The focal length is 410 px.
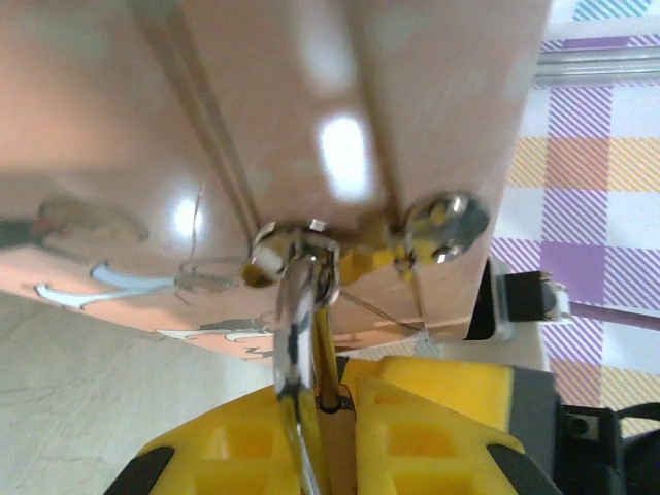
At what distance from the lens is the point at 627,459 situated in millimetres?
183

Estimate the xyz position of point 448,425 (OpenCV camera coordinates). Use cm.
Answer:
(2.1, 3.0, 6.9)

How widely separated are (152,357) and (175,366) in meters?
0.020

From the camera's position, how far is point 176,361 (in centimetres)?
20.6

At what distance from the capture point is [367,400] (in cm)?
7.8

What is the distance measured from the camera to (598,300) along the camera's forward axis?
58.7 cm

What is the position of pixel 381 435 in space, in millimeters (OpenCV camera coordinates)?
(9, 30, 65)

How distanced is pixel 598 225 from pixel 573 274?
85 millimetres

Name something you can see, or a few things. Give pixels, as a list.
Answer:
- padlock [295,345]

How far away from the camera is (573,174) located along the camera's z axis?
2.078 ft

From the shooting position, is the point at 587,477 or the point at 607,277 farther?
the point at 607,277

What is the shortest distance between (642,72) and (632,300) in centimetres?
35.4

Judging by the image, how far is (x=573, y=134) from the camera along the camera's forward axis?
646 mm

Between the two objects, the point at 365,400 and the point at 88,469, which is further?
the point at 88,469

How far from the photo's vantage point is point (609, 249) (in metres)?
0.597

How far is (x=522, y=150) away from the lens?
2.184ft

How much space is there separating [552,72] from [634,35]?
0.109 meters

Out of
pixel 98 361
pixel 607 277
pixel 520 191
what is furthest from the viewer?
pixel 520 191
